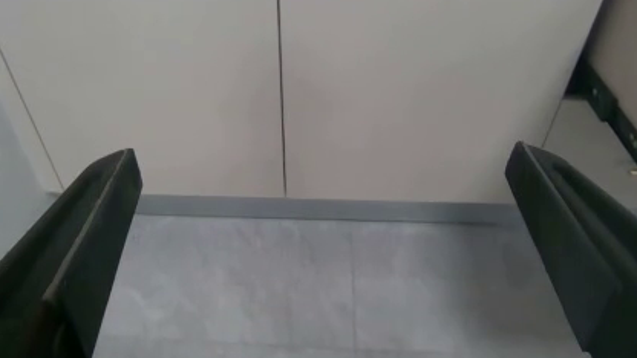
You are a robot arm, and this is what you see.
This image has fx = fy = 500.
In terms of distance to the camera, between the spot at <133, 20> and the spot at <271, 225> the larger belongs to the spot at <271, 225>.
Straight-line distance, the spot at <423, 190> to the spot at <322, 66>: 0.31m.
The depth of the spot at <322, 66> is 0.72m.
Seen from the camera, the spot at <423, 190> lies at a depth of 0.89m.
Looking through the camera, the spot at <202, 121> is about 0.79m away.
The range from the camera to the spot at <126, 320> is 0.83m.
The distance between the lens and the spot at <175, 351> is 0.79m.
